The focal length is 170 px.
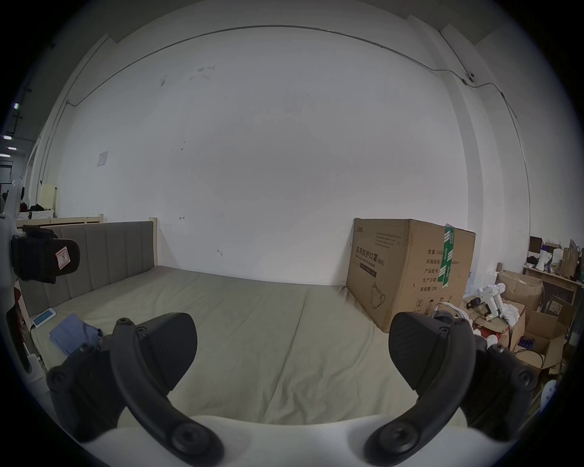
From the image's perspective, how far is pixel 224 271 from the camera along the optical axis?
1169 mm

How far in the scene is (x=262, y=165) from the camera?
3.689ft

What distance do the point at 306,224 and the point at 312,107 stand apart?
0.92 metres

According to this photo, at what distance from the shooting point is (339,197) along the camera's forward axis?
116.3 centimetres

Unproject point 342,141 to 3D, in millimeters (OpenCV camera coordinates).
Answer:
(371, -680, 1129)

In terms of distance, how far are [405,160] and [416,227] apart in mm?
930

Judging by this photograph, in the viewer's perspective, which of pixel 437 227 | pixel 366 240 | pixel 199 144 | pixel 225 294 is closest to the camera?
pixel 437 227

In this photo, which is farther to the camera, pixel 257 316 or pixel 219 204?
pixel 219 204

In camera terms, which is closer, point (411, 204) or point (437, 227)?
point (437, 227)

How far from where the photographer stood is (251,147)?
1.11 metres

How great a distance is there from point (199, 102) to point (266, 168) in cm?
91.1

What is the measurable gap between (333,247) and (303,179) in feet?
1.69

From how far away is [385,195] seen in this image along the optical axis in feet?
3.81

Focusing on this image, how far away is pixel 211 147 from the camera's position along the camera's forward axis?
1.10 m

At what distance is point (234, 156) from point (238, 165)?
0.252 feet

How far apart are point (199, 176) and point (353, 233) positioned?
3.917 ft

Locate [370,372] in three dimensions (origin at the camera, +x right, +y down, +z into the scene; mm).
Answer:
(242, 430, 383)

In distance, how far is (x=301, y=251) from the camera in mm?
1182

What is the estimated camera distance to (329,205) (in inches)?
45.87

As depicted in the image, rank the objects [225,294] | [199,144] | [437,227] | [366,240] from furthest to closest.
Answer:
[199,144] > [366,240] > [225,294] > [437,227]

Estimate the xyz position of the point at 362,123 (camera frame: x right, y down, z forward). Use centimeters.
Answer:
(55.9, -87.6, 111.6)

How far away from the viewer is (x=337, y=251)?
1.19m

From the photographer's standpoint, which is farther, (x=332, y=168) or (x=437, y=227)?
(x=332, y=168)
